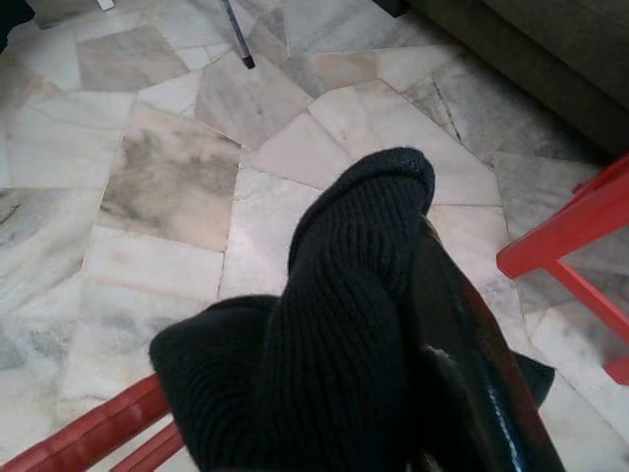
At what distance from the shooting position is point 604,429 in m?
0.753

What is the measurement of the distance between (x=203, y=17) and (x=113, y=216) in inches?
25.80

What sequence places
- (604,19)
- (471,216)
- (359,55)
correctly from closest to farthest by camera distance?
(604,19), (471,216), (359,55)

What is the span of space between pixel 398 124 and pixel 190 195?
20.99 inches

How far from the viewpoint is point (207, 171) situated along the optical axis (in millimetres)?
928

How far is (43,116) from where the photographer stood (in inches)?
38.60

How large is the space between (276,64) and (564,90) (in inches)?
27.35

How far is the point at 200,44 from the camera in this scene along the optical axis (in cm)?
109.3

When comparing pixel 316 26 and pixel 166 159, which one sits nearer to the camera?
pixel 166 159

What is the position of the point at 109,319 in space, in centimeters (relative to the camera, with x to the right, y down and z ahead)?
(-41.0, 17.2, 78.7)

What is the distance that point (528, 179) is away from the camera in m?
0.934

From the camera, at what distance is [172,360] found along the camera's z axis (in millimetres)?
73

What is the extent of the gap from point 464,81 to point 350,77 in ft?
0.994

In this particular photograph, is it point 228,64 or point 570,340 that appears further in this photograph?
point 228,64

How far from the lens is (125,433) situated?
0.405ft

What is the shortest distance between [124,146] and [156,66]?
0.262 m

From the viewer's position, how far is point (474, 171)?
0.940 metres

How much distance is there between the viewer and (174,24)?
3.690ft

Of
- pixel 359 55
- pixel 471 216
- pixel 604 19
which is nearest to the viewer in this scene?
pixel 604 19

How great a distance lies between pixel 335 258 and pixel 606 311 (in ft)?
2.806

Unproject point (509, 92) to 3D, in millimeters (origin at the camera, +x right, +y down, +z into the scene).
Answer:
(508, -366, 1033)

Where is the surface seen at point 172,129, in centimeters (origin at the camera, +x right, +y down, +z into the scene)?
(-35.3, -25.5, 97.4)
